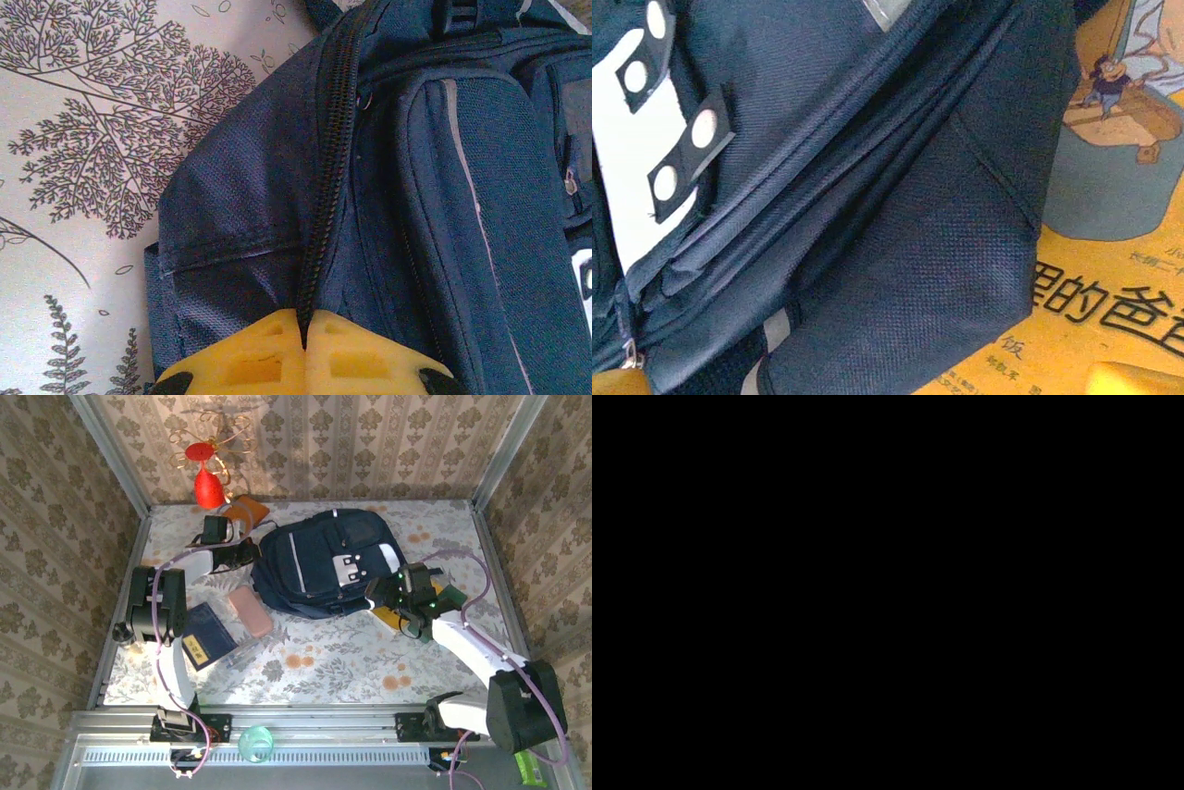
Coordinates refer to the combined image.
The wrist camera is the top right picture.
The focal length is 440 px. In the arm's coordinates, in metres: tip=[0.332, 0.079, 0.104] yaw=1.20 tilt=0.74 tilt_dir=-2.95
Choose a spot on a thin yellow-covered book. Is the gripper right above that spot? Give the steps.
Thin yellow-covered book: at (1126, 178)
Where the gripper would land: (908, 370)
Gap right in the image: about 0.060 m
Gap up in the image: about 0.056 m
Image right, in the arm's axes = (cos(yaw), sin(yaw)) = (cos(1.20), sin(1.20)) = (0.362, 0.932)
Image up, in the arm's axes = (-sin(yaw), cos(yaw)) = (-0.932, 0.362)
Move = gap right * image right + gap up * image up = 0.060 * (0.362, 0.932) + 0.056 * (-0.932, 0.362) = (-0.030, 0.076) m
Goal = tip + move = (0.332, 0.079) + (-0.030, 0.076) = (0.302, 0.155) m
Length of the move = sqrt((-0.030)^2 + 0.076^2) = 0.082 m
Lined up (within 0.02 m)? 0.082 >= 0.02, so no
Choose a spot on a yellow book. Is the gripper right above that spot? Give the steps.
Yellow book: at (1126, 301)
Where the gripper would land: (908, 370)
Gap right in the image: about 0.056 m
Gap up in the image: about 0.015 m
Image right, in the arm's axes = (cos(yaw), sin(yaw)) = (cos(1.20), sin(1.20)) = (0.362, 0.932)
Image up, in the arm's axes = (-sin(yaw), cos(yaw)) = (-0.932, 0.362)
Move = gap right * image right + gap up * image up = 0.056 * (0.362, 0.932) + 0.015 * (-0.932, 0.362) = (0.006, 0.058) m
Goal = tip + move = (0.332, 0.079) + (0.006, 0.058) = (0.338, 0.137) m
Length of the move = sqrt(0.006^2 + 0.058^2) = 0.058 m
Lined up (within 0.02 m)? 0.058 >= 0.02, so no
